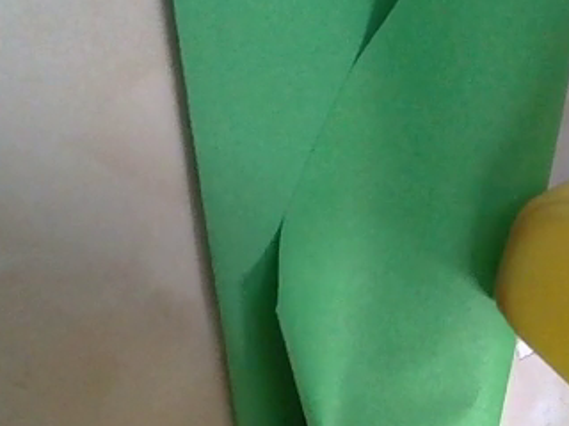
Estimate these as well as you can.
Range to pixel (x=283, y=94), in metres?
0.077 meters
What's the 3D distance pixel (x=315, y=361) to pixel (x=374, y=370), in metres?
0.010 meters
Find the depth of pixel (x=489, y=228). Answer in metres.
0.094 meters
What is the depth value of pixel (x=374, y=370), in metres?
0.091 meters
From where this photo was taken, how far away is pixel (x=377, y=16), in metres?
0.085 meters
quick q: pixel (x=315, y=361) under 0.2 meters from the cam? Yes or no?
Yes
In this picture, how far from the camera is pixel (x=344, y=364), in metres?
0.088 meters
What's the distance to pixel (x=313, y=105) from the camera position, in metres?
0.080 meters
